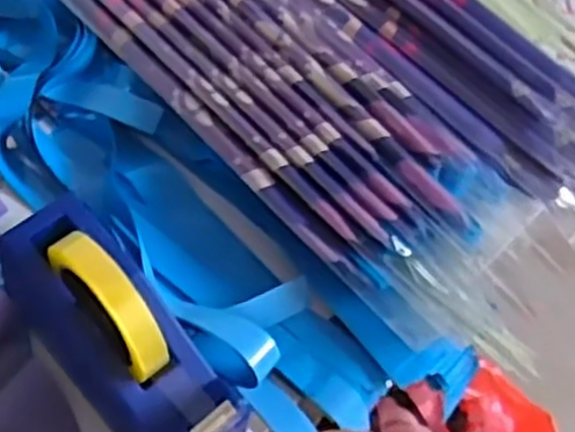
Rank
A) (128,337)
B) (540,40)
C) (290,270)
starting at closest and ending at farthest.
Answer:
(128,337)
(290,270)
(540,40)

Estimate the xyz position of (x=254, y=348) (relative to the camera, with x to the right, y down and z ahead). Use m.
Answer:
(-0.025, 0.097, 0.609)

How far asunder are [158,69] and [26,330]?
0.25 meters

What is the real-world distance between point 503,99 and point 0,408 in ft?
1.64

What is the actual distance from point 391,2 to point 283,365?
1.229 feet

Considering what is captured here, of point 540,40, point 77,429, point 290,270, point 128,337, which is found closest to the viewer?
point 128,337

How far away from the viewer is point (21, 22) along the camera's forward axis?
744 mm

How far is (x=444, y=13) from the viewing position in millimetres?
795

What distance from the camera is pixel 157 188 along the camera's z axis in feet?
2.31

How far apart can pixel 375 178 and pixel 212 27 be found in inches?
8.02

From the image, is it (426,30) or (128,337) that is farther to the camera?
(426,30)

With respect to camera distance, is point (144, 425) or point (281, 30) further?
point (281, 30)

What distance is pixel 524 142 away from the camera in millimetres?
753

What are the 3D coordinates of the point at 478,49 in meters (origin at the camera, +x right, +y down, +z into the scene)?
(0.179, -0.157, 0.778)

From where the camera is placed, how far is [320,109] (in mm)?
688

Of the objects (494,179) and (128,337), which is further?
(494,179)

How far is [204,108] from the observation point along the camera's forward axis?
2.257 feet

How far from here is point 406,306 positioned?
2.050ft

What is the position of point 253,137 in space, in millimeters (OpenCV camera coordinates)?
(-28, -65, 673)

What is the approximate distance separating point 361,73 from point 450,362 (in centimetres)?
24.8

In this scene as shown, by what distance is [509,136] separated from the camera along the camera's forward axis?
2.461 feet

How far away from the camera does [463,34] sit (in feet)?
2.58

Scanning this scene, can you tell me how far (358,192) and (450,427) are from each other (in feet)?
1.57
